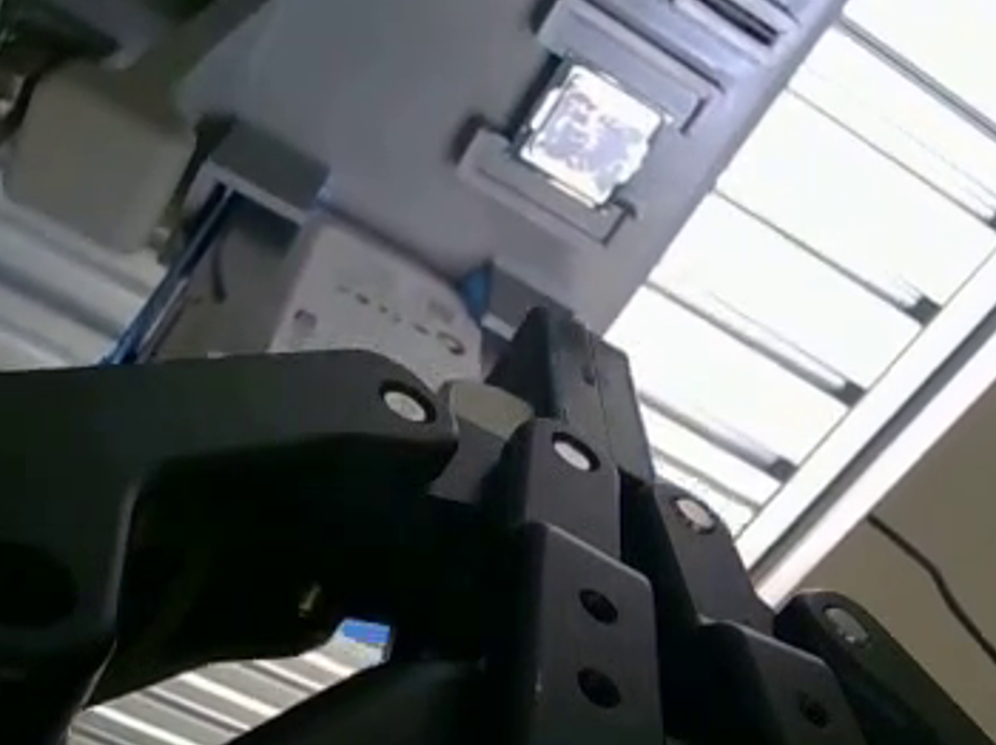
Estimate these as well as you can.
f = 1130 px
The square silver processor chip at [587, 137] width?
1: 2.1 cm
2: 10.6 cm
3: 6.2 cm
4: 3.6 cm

4

